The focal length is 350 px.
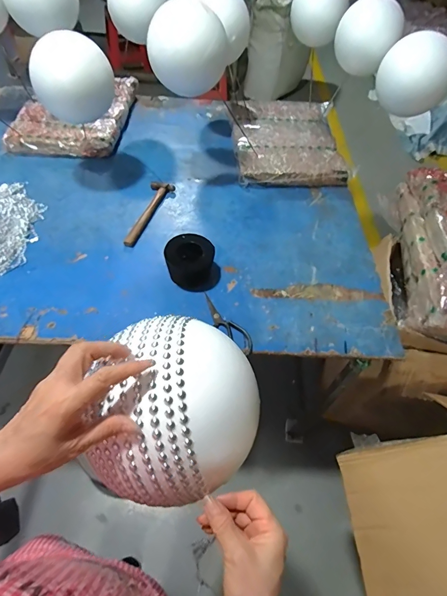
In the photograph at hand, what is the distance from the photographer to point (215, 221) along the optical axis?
40.16 inches

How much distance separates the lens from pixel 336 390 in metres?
1.00

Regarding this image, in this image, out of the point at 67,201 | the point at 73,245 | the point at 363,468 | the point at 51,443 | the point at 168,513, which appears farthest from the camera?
the point at 168,513

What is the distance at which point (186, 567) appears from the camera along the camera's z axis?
106.1 centimetres

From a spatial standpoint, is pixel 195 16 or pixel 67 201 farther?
pixel 67 201

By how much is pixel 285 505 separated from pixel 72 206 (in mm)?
1221

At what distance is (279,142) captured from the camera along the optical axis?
1.24 meters

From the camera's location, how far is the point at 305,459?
4.188 feet

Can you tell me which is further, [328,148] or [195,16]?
[328,148]

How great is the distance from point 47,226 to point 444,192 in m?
1.11

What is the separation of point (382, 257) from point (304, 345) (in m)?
0.46

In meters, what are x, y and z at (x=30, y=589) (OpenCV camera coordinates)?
(-0.136, 0.205, 0.244)

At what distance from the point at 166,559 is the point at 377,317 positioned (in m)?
0.98

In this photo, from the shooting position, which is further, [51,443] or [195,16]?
[195,16]

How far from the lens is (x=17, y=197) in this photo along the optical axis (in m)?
1.01

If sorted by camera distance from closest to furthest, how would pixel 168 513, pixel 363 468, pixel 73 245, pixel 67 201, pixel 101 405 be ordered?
pixel 101 405 → pixel 363 468 → pixel 73 245 → pixel 67 201 → pixel 168 513

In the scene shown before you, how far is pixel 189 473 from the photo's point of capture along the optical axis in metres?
0.31

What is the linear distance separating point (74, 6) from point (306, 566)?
6.285 ft

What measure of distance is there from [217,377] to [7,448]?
0.18 meters

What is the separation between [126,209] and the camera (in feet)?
3.41

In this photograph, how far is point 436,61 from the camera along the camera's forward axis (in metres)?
0.94

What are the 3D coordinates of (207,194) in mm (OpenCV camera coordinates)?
(-53, -330, 1107)

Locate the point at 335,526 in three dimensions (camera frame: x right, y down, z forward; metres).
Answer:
(0.365, 0.744, 1.129)
